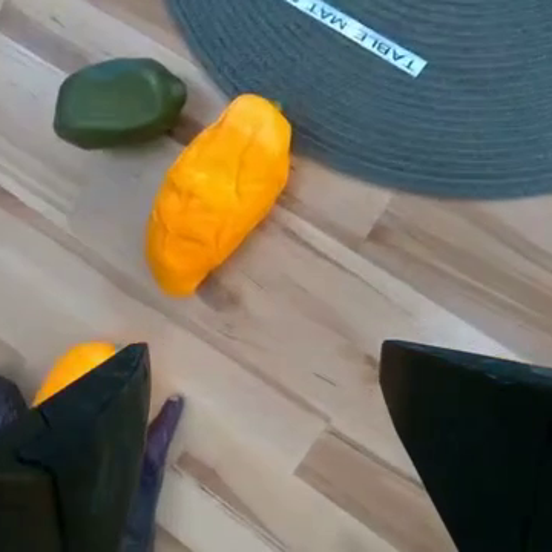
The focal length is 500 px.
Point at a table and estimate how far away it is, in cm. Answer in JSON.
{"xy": [459, 321], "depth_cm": 26.7}
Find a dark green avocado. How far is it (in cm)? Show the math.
Location: (118, 101)
Edges: (56, 106), (186, 98)
Span in the image = √((186 − 56)² + (106 − 98)²) = 130 px
Real span ≈ 7.2 cm
Depth = focal length × real span ÷ span in the image = 500 × 7.2 ÷ 130 = 27.7 cm
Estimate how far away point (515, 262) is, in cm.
25.7
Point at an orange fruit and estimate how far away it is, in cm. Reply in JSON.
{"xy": [216, 193], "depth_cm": 25.0}
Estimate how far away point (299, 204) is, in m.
0.28
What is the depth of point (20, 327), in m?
0.35
